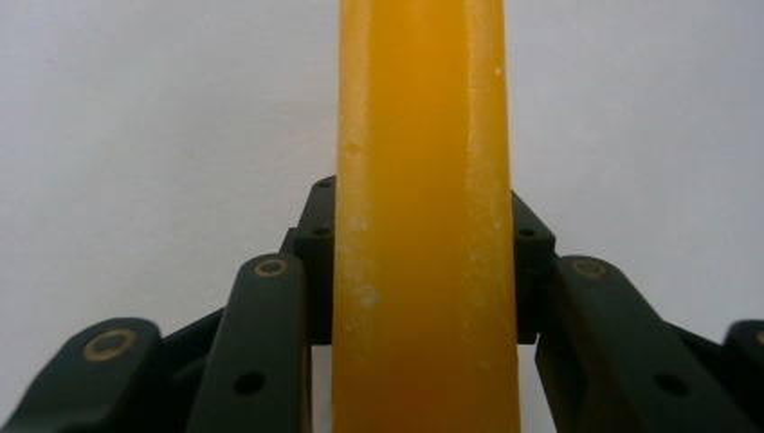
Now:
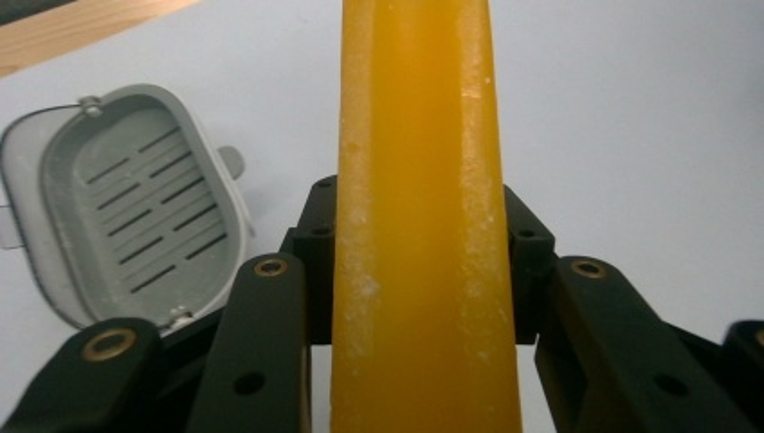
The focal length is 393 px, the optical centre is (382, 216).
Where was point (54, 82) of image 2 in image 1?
out of view
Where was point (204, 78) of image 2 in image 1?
out of view
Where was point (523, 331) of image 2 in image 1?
on the gripper
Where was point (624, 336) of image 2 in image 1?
on the gripper
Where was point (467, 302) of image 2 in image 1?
moved
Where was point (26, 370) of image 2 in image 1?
out of view
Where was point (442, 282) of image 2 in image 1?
moved
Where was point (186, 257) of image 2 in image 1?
out of view
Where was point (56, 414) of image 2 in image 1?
on the gripper
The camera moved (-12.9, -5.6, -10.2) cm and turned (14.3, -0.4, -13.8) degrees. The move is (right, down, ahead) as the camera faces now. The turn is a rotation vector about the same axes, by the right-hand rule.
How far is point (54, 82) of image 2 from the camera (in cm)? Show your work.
Match in image 1: out of view, so can't triangulate
Estimated depth ≈ 24.7 cm
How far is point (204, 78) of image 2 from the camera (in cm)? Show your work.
Match in image 1: out of view, so can't triangulate
Estimated depth ≈ 26.3 cm
